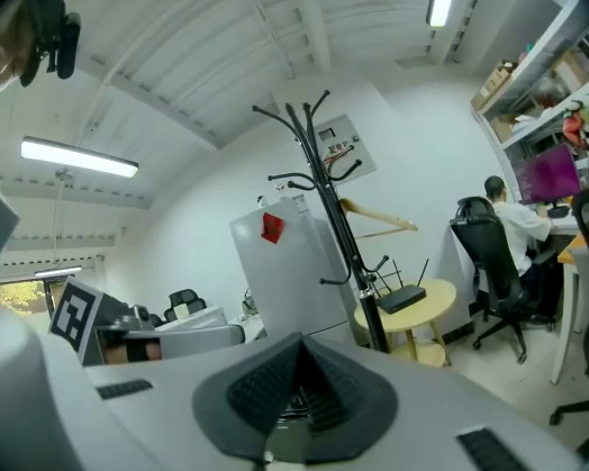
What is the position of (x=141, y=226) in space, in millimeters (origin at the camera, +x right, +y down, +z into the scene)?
(-2791, -188, 2493)

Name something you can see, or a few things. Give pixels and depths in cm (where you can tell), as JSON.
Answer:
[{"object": "rack", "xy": [334, 218], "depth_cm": 53.4}, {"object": "hanger", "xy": [379, 220]}]

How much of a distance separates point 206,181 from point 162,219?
3.475ft

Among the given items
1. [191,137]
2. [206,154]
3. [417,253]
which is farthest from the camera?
[206,154]

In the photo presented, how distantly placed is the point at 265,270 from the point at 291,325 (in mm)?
382

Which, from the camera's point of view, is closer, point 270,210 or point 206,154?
point 270,210

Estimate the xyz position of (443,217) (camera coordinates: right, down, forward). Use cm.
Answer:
(116.5, -15.2, 106.9)

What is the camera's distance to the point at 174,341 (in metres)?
0.107

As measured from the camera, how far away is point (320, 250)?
999 mm

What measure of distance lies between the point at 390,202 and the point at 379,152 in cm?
42.5

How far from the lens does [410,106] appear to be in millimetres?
1152

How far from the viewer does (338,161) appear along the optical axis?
1288 millimetres

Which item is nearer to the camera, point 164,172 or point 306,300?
point 306,300

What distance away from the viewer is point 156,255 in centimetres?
227.7

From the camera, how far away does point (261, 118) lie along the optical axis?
70.07 inches

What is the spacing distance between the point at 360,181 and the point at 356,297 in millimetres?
909

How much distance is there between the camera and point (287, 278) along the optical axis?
1003mm

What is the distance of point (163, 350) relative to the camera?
98mm
